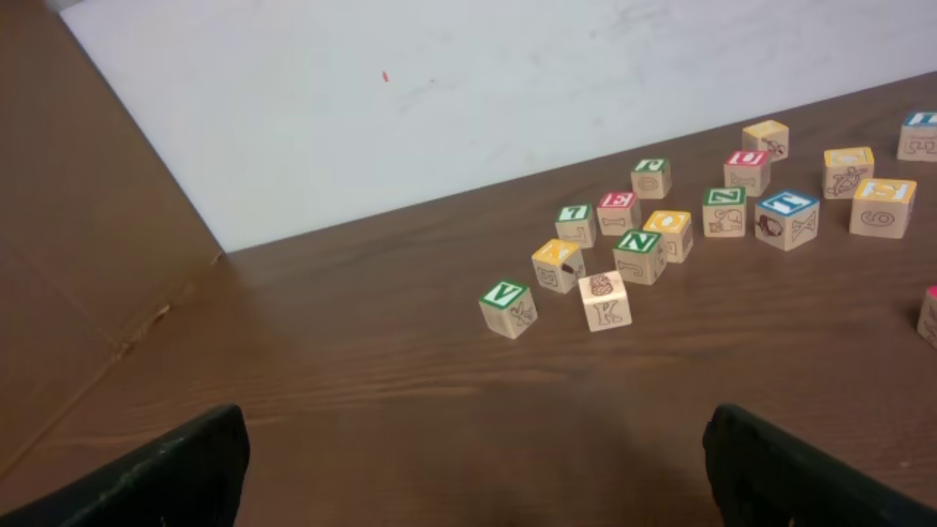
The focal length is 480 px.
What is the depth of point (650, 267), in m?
0.359
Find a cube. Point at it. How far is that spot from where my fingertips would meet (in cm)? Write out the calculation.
Where the fingertips would meet: pixel (466, 432), depth ≈ 9.5 cm
Cube: pixel (883, 198), depth ≈ 32.0 cm
Forward = object depth - fingertip depth = 32.0 - 9.5 = 22.5 cm
Right of the fingertips ≈ 28.2 cm
Down from the fingertips ≈ -7.8 cm
Distance = √(forward² + right² + down²) = √(22.5² + 28.2² + (-7.8)²) = 36.9 cm
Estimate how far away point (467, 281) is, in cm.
45.4
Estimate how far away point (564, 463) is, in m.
0.268
